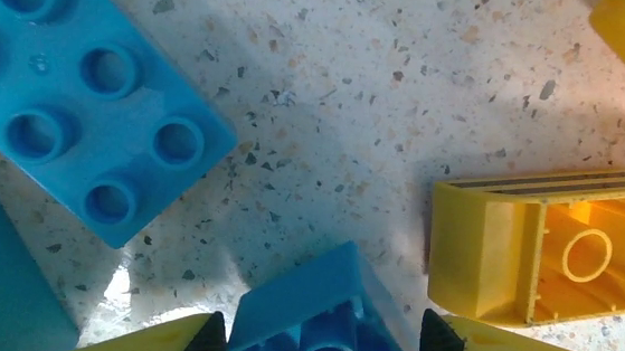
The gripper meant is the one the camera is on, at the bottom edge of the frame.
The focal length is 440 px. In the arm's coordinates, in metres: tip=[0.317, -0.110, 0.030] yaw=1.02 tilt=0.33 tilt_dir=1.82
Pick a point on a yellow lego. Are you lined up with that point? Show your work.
Yellow lego: at (548, 247)
Where the gripper would land: (324, 337)
Offset right in the image ≈ 0.054 m
Offset up in the image ≈ 0.015 m
Image right, in the arm's axes = (cos(yaw), sin(yaw)) = (cos(1.02), sin(1.02)) = (0.523, 0.852)
Image up, in the arm's axes = (-sin(yaw), cos(yaw)) = (-0.852, 0.523)
Move = offset right · image right + offset up · image up = 0.054 · (0.523, 0.852) + 0.015 · (-0.852, 0.523) = (0.015, 0.054) m
Target = tip + move = (0.317, -0.110) + (0.015, 0.054) = (0.332, -0.056) m
Distance to move = √(0.015² + 0.054²) = 0.056 m
Lined up (within 0.02 m)? 0.056 ≥ 0.02, so no
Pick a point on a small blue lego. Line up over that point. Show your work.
Small blue lego: at (68, 91)
Where the gripper would land: (324, 337)
Offset right in the image ≈ -0.045 m
Offset up in the image ≈ 0.052 m
Image right, in the arm's axes = (cos(yaw), sin(yaw)) = (cos(1.02), sin(1.02)) = (0.523, 0.852)
Image up, in the arm's axes = (-sin(yaw), cos(yaw)) = (-0.852, 0.523)
Move = offset right · image right + offset up · image up = -0.045 · (0.523, 0.852) + 0.052 · (-0.852, 0.523) = (-0.068, -0.011) m
Target = tip + move = (0.317, -0.110) + (-0.068, -0.011) = (0.249, -0.121) m
Distance to move = √((-0.068)² + (-0.011)²) = 0.069 m
Lined up to begin with (within 0.02 m)? 0.069 ≥ 0.02, so no
